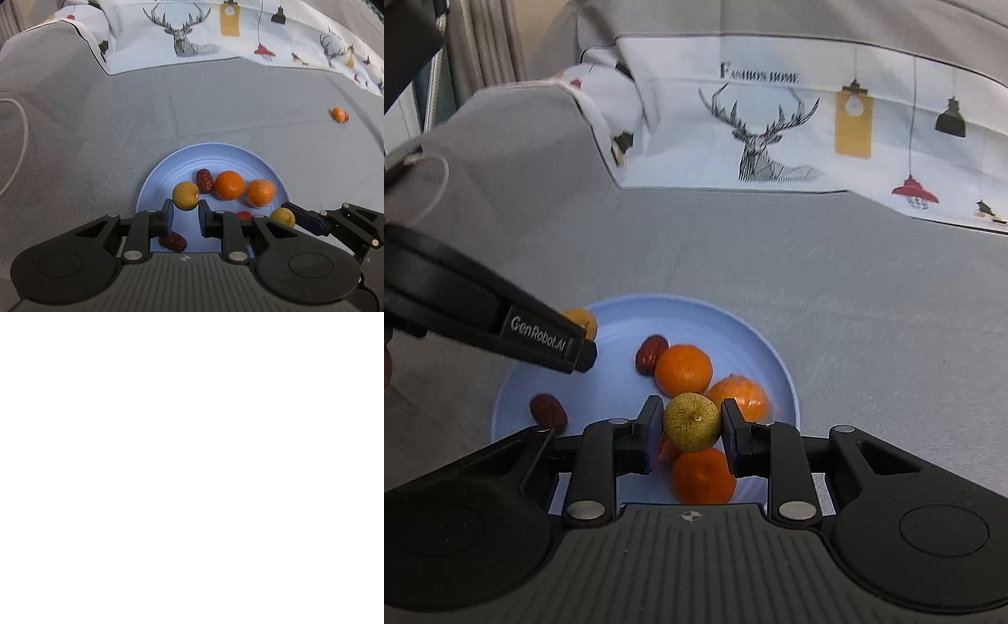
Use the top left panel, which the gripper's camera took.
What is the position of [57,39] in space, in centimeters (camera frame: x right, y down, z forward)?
(-21.2, -19.7, 18.1)

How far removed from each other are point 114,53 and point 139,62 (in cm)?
7.3

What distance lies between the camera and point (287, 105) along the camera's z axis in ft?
1.074

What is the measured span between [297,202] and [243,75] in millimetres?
293

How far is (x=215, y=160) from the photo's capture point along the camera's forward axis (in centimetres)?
23.9

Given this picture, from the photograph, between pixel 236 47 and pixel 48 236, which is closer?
pixel 48 236

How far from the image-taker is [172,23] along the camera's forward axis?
0.377 m

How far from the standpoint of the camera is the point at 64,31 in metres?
0.193

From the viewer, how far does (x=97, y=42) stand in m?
0.287

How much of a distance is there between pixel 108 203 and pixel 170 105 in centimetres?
19.4

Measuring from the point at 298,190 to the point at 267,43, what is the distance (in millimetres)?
463

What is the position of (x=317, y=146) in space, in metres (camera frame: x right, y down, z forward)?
(0.257, -0.028, 0.282)

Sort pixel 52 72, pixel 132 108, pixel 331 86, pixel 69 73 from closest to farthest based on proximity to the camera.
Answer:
pixel 52 72, pixel 69 73, pixel 132 108, pixel 331 86

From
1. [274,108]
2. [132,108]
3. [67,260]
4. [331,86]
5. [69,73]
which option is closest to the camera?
[67,260]

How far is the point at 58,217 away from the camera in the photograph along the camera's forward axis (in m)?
0.142

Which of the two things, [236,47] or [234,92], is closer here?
[234,92]

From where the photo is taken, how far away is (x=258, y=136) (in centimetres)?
28.2

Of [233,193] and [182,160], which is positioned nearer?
[233,193]

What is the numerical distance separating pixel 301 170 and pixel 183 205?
22.5 centimetres

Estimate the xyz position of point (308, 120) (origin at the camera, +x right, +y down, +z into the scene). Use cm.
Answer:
(26.0, -8.4, 31.2)

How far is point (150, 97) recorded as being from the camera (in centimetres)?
31.1

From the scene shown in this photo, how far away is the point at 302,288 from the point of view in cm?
3.6

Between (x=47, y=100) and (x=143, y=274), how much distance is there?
223mm
